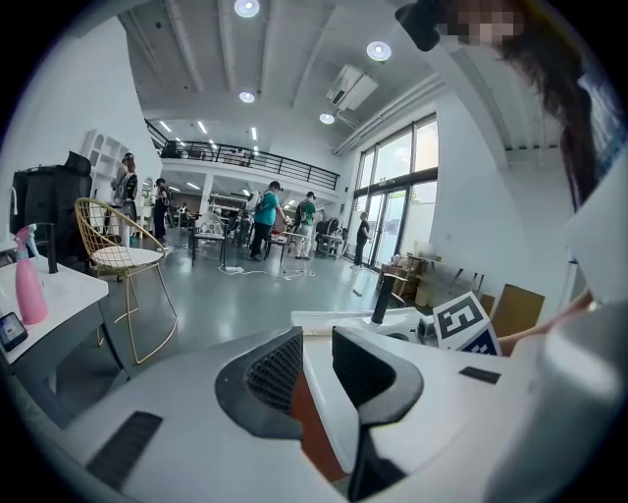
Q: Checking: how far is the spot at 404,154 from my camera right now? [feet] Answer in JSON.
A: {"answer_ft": 10.5}
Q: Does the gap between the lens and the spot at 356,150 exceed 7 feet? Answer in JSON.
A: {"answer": true}
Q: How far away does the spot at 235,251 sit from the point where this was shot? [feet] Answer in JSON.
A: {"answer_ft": 10.3}
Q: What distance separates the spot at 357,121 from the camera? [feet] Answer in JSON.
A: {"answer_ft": 13.5}
